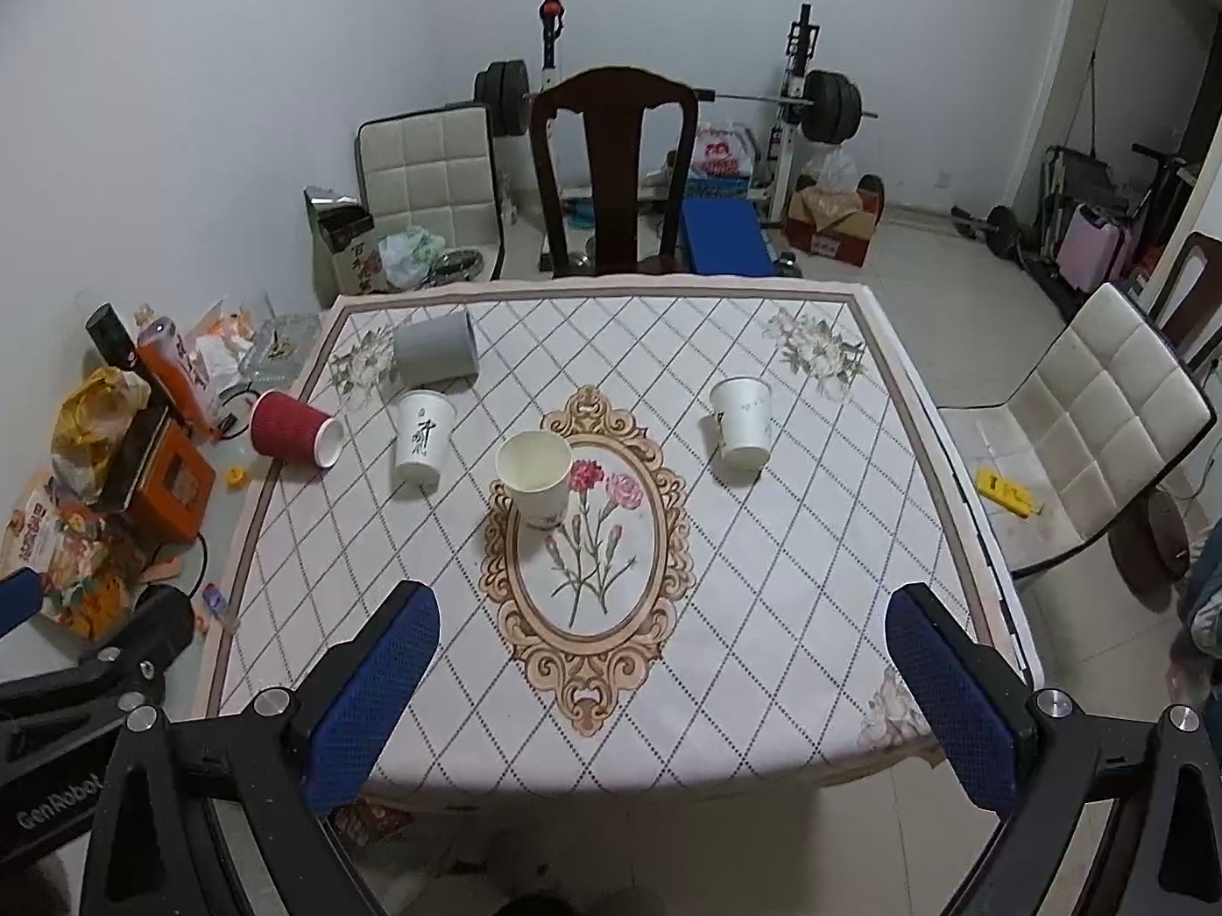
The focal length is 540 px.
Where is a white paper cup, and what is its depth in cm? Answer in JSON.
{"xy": [535, 459], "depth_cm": 51.0}
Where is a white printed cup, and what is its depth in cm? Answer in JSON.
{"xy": [424, 412], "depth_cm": 56.7}
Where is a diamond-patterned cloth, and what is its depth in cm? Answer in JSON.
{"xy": [769, 672], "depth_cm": 46.5}
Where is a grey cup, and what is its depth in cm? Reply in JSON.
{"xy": [438, 348], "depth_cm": 63.3}
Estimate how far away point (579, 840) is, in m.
0.864
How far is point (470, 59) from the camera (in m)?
1.813
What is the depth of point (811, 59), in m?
1.784
